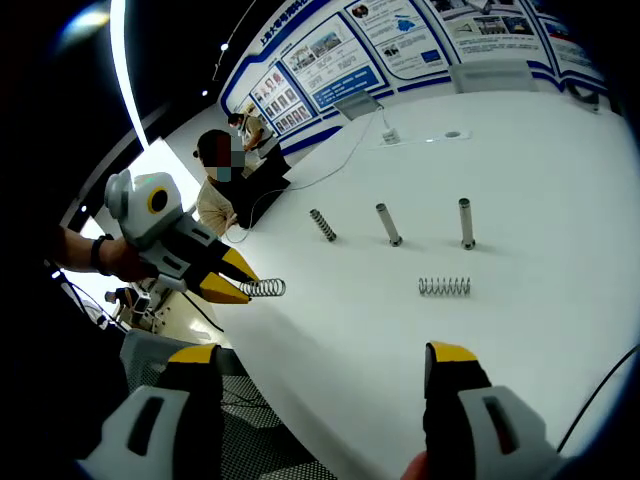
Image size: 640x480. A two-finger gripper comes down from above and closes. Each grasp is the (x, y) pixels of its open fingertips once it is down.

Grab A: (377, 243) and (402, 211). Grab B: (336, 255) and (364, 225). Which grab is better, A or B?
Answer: A

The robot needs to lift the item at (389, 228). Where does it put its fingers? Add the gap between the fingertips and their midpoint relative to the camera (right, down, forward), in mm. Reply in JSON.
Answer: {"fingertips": [[376, 231], [401, 220]], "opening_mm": 33, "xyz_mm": [77, -25, 241]}

